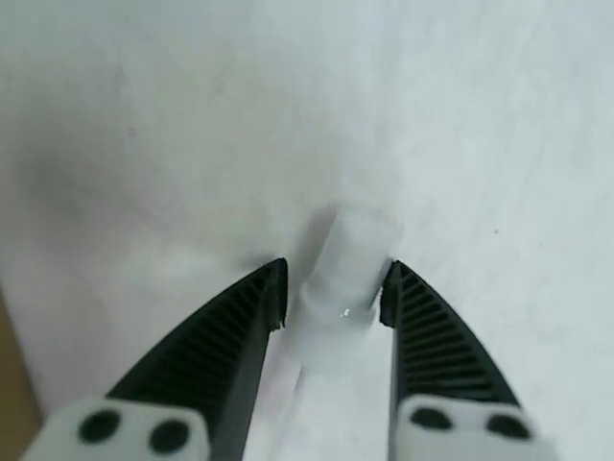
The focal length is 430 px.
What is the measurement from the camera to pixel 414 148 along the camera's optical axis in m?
0.128

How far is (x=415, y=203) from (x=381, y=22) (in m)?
0.052

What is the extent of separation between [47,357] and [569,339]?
0.188 meters

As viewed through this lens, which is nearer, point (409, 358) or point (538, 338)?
point (409, 358)

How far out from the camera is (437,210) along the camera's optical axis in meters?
0.136

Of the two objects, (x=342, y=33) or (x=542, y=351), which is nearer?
(x=342, y=33)

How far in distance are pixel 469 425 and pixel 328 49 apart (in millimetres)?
96

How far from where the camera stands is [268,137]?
0.127 m

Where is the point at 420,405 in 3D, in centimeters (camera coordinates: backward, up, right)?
(-8.0, -3.2, 1.9)

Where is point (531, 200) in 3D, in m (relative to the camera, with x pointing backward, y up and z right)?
(-0.134, 0.009, 0.067)

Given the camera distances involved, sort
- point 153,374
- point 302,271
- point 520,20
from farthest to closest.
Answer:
point 302,271, point 520,20, point 153,374

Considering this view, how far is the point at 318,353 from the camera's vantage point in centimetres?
14.7

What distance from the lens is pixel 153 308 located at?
150 millimetres

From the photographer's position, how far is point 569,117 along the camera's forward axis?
124 mm

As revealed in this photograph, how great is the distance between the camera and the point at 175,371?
92 mm

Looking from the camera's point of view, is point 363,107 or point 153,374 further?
point 363,107

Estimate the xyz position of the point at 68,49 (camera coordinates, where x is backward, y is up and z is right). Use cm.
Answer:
(-11.8, 5.0, -6.8)

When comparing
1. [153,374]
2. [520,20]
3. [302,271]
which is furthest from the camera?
[302,271]

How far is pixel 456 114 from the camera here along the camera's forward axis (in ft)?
0.408

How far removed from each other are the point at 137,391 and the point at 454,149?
0.340 feet

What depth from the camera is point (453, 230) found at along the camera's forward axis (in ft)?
0.455

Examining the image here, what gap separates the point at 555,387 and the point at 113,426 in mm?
154

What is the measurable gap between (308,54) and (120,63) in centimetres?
5.2
